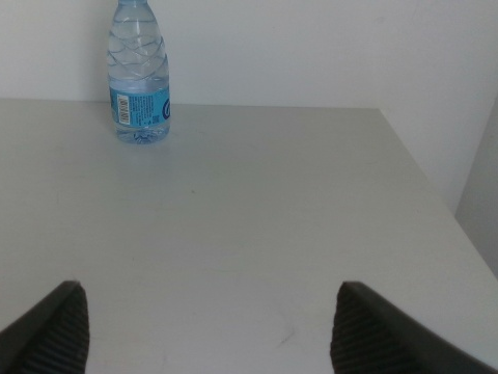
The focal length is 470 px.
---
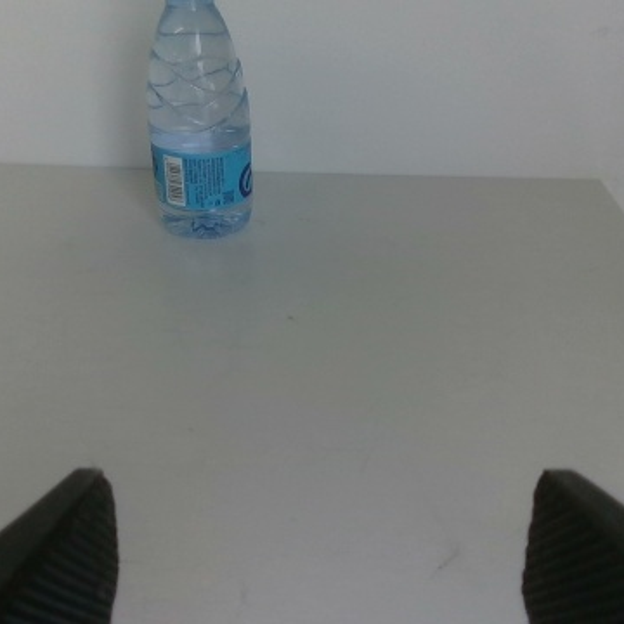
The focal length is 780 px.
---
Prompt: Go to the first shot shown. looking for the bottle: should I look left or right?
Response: left

